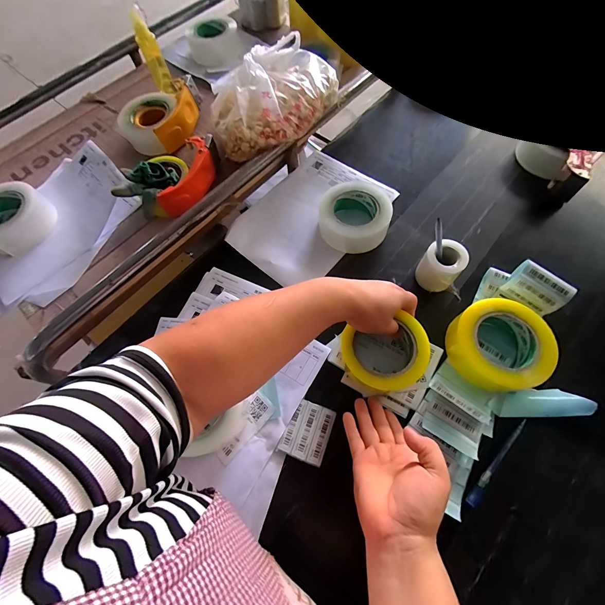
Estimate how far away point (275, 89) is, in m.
0.495
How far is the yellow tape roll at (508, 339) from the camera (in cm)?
40.2
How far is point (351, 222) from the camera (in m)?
0.490
